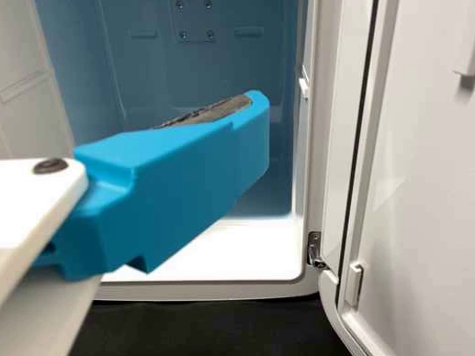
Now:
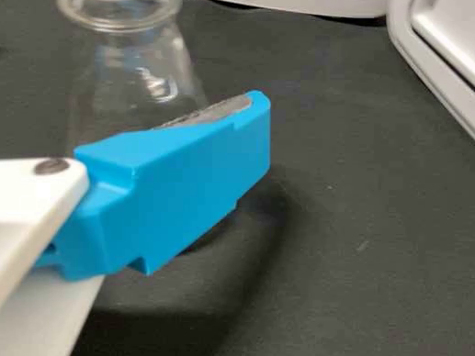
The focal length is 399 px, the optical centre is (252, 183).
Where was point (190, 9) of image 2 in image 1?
[129, 320]
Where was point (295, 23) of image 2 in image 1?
[234, 316]
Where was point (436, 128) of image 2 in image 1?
out of view
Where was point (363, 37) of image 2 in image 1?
[302, 322]
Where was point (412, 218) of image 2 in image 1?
out of view
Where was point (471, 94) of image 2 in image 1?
out of view
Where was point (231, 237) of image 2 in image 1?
out of view
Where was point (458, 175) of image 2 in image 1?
out of view
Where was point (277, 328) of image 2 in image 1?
out of view
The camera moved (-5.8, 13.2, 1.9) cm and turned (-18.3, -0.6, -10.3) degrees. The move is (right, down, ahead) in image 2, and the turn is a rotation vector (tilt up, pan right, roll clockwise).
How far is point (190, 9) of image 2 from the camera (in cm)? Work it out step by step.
Match in image 1: (129, 320)
Lens distortion: small
Without the rotation = (129, 320) rotated by (18.3, 0.6, 10.3) degrees = (129, 166)
Disparity in y = 166 - 9 = 157 px
Pixels from centre = 166 - 183 = -17 px
Depth = (focal length × move down - pixels from centre × move ahead) / disparity = (399 × 13.2 - (-17) × 1.9) / 157 = (5266.8 - (-32.3)) / 157 = 5299.1 / 157 = 33.8 cm
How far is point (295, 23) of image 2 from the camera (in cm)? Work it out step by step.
Match in image 1: (234, 316)
Lens distortion: small
Without the rotation = (234, 316) rotated by (18.3, 0.6, 10.3) degrees = (228, 180)
Disparity in y = 180 - 23 = 157 px
Pixels from centre = 180 - 183 = -3 px
Depth = (focal length × move down - pixels from centre × move ahead) / disparity = (399 × 13.2 - (-3) × 1.9) / 157 = (5266.8 - (-5.7)) / 157 = 5272.5 / 157 = 33.6 cm
